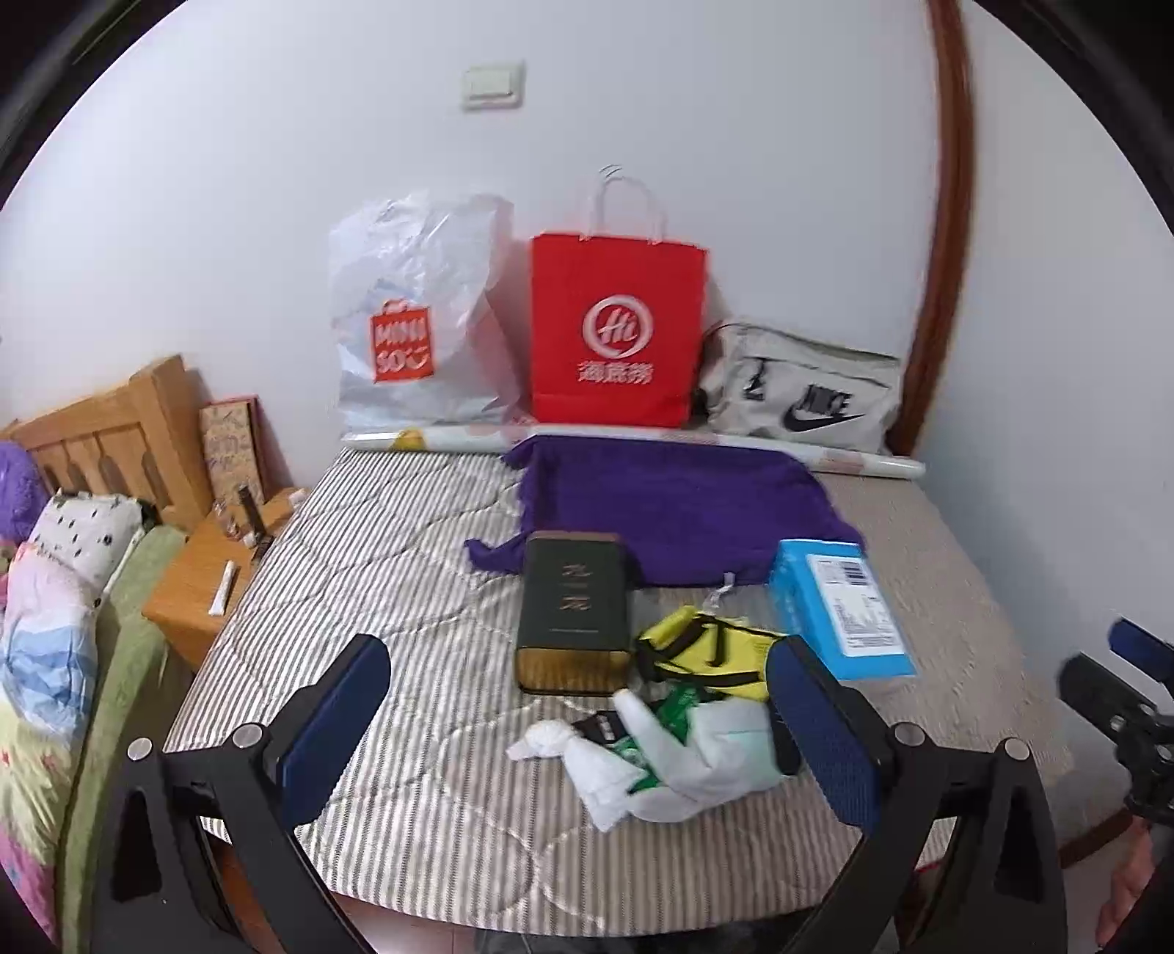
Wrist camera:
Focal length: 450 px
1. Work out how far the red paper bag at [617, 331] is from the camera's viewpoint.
It's 0.560 metres away.
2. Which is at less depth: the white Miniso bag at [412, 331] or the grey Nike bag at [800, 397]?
Should be the white Miniso bag.
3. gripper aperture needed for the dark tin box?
About 0.077 metres.
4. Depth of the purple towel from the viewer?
Maybe 0.508 metres.
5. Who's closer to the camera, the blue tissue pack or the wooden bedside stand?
The blue tissue pack, I think.
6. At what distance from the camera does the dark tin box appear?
The camera is 0.309 metres from the dark tin box.
